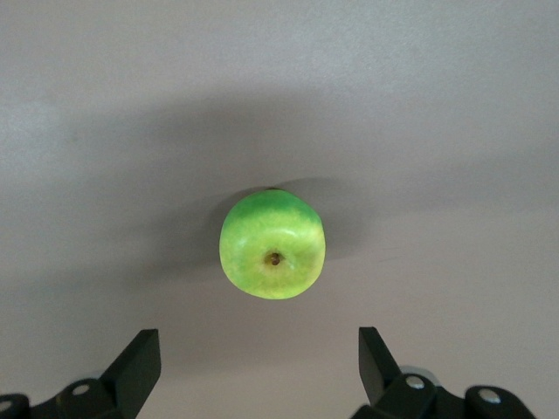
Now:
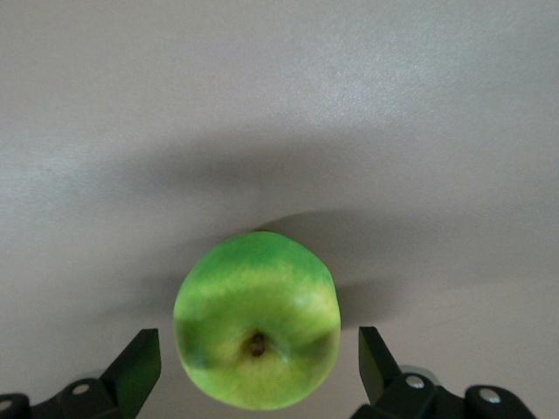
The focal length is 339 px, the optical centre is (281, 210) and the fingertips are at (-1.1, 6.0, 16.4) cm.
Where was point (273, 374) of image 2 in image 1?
[284, 276]
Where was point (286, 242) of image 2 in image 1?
[293, 197]
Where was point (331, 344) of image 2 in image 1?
[319, 260]
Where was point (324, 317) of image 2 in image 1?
[317, 243]
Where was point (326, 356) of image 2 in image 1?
[316, 267]
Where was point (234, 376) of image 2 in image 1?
[260, 276]
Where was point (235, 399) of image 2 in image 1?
[259, 290]
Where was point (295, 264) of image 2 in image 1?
[301, 211]
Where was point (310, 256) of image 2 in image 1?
[308, 207]
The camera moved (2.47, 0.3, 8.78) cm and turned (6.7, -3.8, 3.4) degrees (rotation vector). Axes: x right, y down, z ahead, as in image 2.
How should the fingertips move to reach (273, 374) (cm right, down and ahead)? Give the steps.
In image 1: (284, 276)
Lens distortion: small
Corrected for the turn = (284, 276) rotated by (-6.7, 3.8, -3.4) degrees = (312, 318)
Parallax in y = 318 - 374 = -56 px
Pixels from centre = 318 - 210 = 108 px
Depth = (focal length · move down - pixels from centre · move ahead) / parallax = (339 · 0.3 - 108 · 8.78) / (-56) = (101.7 - 948.24) / (-56) = -846.54 / (-56) = 15.1 cm
Right of the camera = (x - centre x) · depth / focal length = (273 - 281) · 15.1 / 339 = -0.4 cm
Down from the camera = (y - centre y) · depth / focal length = (374 - 210) · 15.1 / 339 = 7.3 cm
Offset = (right, down, depth) - fingertips = (-0.4, 7.3, 15.1) - (-1.1, 6.0, 16.4) = (0.7, 1.3, -1.3) cm
Between the fingers? maybe
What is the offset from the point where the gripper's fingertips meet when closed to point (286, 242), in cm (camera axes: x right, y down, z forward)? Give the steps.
In image 1: (293, 197)
Lens distortion: small
Corrected for the turn = (293, 197) rotated by (-6.7, 3.8, -3.4) degrees = (316, 235)
Parallax in x = 316 - 286 = 30 px
Pixels from centre = 316 - 281 = 35 px
Depth = (focal length · move right - pixels from centre · move ahead) / parallax = (339 · 2.47 - 35 · 8.78) / 30 = (837.33 - 307.3) / 30 = 530.03 / 30 = 17.7 cm
Right of the camera = (x - centre x) · depth / focal length = (286 - 281) · 17.7 / 339 = 0.3 cm
Down from the camera = (y - centre y) · depth / focal length = (242 - 210) · 17.7 / 339 = 1.7 cm
Offset = (right, down, depth) - fingertips = (0.3, 1.7, 17.7) - (-1.1, 6.0, 16.4) = (1.4, -4.3, 1.3) cm
Between the fingers? no
